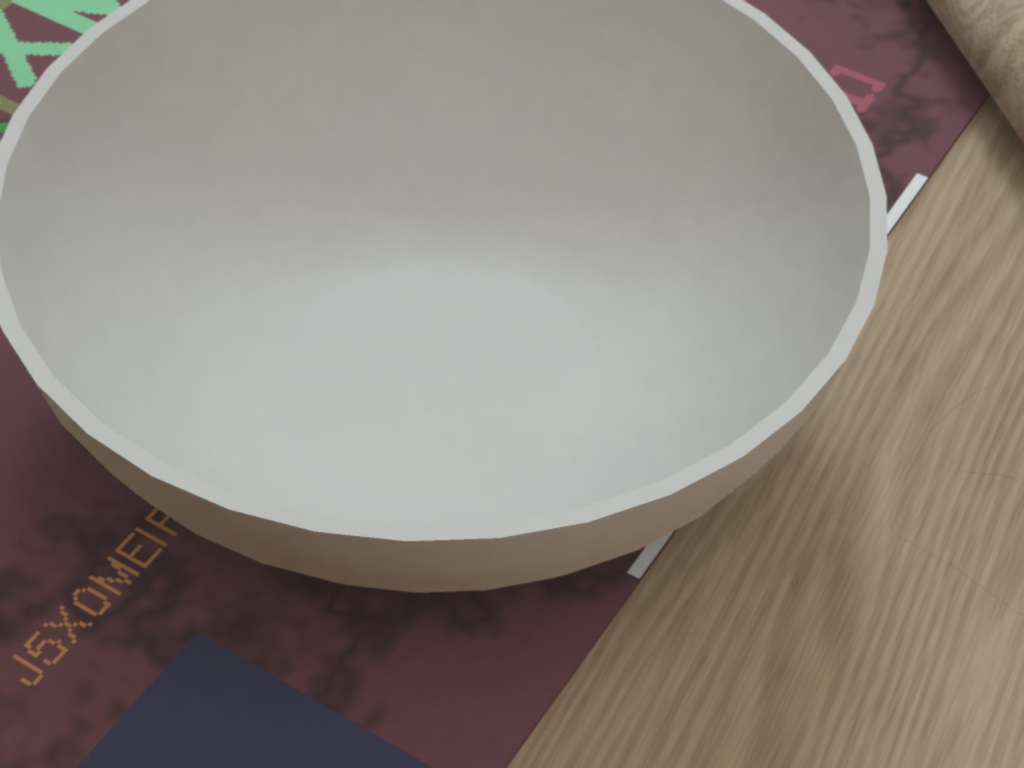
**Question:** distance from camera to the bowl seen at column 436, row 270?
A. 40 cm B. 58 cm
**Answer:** A

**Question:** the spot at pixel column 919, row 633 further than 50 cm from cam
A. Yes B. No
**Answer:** B

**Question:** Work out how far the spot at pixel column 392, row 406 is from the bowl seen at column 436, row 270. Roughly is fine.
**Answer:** 4 cm.

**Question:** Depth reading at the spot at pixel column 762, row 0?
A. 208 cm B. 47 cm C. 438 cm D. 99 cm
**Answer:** B

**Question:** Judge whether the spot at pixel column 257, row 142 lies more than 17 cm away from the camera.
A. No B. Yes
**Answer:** B

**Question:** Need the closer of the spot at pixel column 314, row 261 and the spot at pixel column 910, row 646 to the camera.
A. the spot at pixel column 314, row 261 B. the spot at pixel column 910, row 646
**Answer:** B

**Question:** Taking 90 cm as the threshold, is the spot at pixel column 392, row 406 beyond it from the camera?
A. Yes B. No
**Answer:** B

